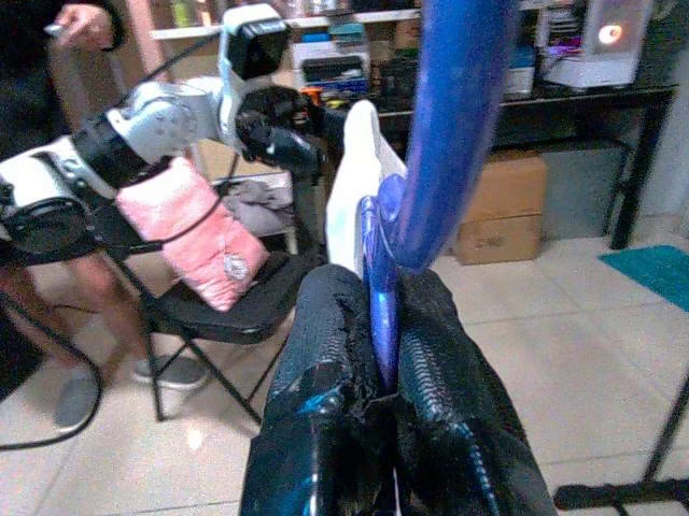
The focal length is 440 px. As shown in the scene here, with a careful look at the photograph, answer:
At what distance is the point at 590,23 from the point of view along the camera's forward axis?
1353 mm

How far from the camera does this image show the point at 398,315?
71 mm

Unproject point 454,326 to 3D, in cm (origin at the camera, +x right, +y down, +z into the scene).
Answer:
(1.8, 1.2, 7.1)

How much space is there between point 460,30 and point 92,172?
0.407 metres

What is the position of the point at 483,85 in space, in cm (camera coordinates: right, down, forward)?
(1.8, -2.1, 5.5)

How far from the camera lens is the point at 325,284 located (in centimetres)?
7.9

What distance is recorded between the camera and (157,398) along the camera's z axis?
1.164 metres

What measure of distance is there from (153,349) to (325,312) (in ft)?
3.749

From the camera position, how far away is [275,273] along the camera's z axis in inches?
44.51

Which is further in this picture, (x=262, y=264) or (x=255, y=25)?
(x=262, y=264)

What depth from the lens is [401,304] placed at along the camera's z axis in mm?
73

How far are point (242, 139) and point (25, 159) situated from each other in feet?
0.598

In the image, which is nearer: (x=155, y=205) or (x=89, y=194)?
(x=89, y=194)

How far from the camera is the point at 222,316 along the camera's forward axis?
3.345ft

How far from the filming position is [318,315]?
0.070 metres

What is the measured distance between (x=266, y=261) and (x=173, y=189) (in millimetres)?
301

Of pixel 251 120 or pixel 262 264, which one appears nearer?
pixel 251 120

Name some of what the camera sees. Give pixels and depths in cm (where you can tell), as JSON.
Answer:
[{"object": "chair", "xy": [214, 315], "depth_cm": 102.7}, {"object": "blue hanger", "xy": [452, 129]}, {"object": "person", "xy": [65, 32], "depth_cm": 84.7}]
